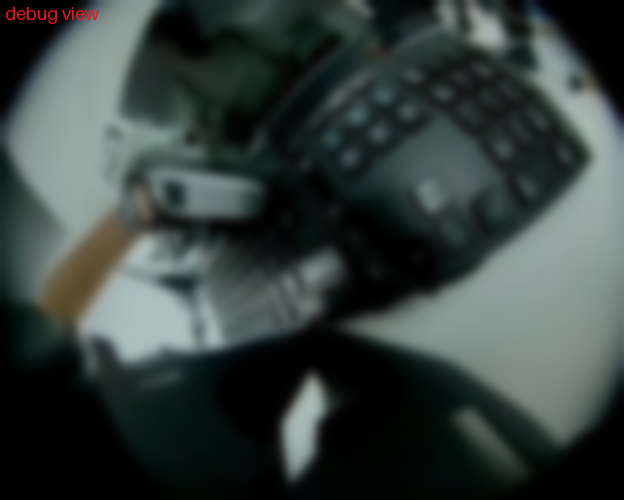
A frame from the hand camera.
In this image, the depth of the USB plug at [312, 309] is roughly 10 cm.
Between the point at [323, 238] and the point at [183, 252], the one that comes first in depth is the point at [323, 238].
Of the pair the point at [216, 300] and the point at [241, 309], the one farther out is the point at [216, 300].
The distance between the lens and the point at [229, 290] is 15 cm.
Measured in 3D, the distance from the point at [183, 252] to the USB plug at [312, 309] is 14 cm.
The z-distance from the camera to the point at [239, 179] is 8 cm.
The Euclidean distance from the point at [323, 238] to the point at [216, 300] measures 18 cm.
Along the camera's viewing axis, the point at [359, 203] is 8 cm out.
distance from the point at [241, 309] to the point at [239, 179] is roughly 13 cm
